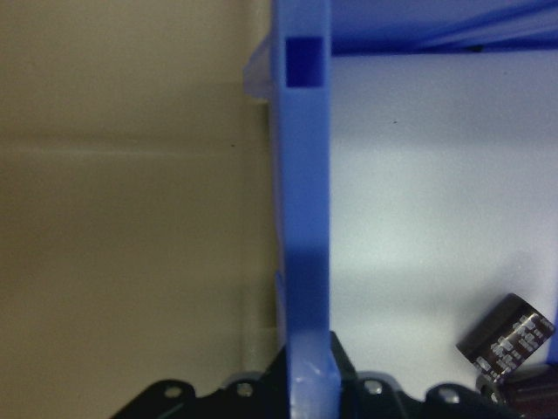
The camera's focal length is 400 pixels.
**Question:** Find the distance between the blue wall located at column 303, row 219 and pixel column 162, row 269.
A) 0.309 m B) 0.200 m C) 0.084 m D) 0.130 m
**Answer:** B

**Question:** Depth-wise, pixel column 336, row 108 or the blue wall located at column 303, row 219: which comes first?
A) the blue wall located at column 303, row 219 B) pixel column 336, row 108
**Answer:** A

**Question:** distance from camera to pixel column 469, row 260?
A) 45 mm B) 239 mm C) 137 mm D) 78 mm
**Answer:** B

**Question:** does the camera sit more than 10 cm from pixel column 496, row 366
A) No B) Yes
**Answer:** B

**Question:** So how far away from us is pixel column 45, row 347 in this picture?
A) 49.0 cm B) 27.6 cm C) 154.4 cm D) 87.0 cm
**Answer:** B

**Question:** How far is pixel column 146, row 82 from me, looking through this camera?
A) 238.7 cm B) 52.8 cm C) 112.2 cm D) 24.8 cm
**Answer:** D

